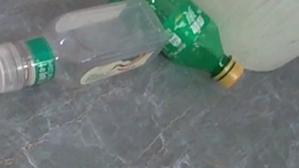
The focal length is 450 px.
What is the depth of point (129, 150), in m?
0.41
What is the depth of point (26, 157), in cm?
36.4
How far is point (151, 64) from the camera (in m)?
0.48
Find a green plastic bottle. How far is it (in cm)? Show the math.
Position in the image: (177, 26)
Endpoints: (162, 49), (199, 8)
Size in the image = √((199 - 162)² + (49 - 8)²) = 55 px
True size ≈ 5.7 cm
Depth = focal length × true size / size in the image = 450 × 5.7 / 55 = 46.6 cm
